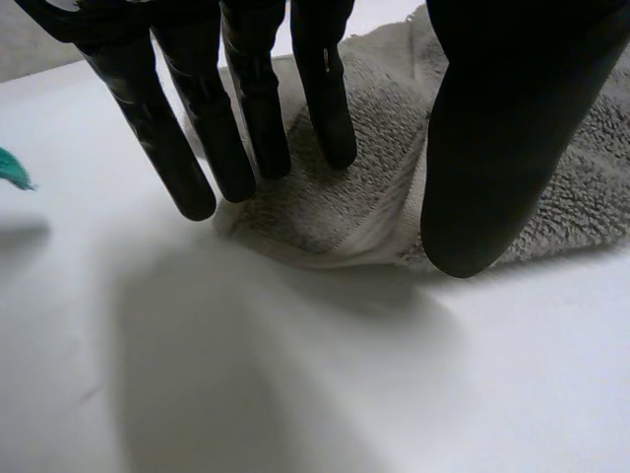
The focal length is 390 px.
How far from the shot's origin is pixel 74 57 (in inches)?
22.17

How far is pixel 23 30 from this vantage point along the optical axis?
1.692 feet
